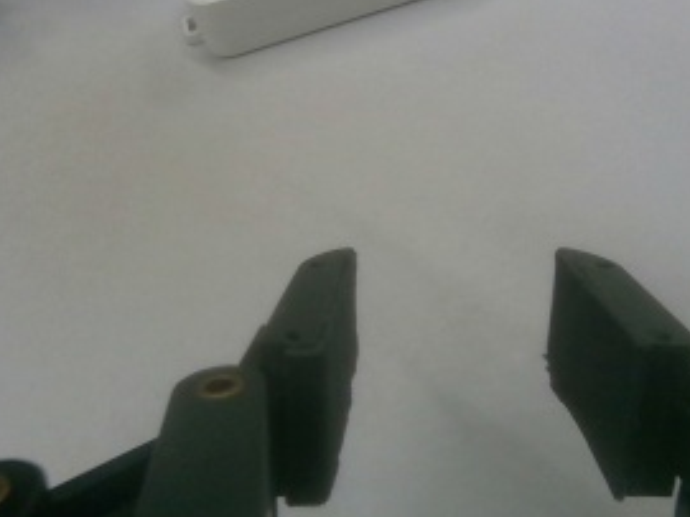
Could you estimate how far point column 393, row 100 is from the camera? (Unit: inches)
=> I'd estimate 8.9 inches.
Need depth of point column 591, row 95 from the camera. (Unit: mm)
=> Around 205 millimetres.
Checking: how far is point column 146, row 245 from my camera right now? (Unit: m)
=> Looks like 0.203 metres.
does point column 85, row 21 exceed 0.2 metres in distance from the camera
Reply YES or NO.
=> YES
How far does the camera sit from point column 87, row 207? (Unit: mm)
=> It's 222 millimetres away.
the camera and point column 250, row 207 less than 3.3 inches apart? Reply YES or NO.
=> NO
